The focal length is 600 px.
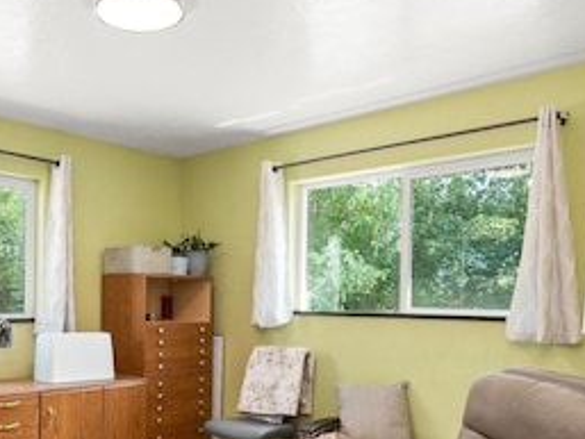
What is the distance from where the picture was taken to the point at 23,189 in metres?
3.92

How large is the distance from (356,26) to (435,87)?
95 cm

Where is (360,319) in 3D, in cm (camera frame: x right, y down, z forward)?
(39, 65, 391)

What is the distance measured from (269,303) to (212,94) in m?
1.43

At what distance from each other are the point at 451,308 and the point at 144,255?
200 centimetres

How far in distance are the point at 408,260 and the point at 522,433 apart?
1.97 meters

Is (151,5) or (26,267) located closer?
(151,5)

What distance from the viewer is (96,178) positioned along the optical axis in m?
4.29

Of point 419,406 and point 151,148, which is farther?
point 151,148

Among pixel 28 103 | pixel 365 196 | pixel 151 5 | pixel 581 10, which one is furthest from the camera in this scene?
pixel 365 196

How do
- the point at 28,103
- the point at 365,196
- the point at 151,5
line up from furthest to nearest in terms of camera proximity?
the point at 365,196, the point at 28,103, the point at 151,5

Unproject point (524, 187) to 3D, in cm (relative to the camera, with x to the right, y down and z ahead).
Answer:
(116, -13, 357)

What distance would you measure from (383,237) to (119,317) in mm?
1869

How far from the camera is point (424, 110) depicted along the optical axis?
3.84m

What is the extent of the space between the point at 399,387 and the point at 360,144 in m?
1.52

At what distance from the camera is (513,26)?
2953mm

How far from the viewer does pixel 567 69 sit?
136 inches

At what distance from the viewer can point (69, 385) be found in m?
3.41

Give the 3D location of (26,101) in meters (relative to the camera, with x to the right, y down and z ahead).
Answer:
(-1.61, -0.71, 3.45)

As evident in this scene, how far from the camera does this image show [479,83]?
142 inches

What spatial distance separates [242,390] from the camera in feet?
13.0

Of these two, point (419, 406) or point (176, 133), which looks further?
point (176, 133)

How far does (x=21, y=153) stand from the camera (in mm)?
3811
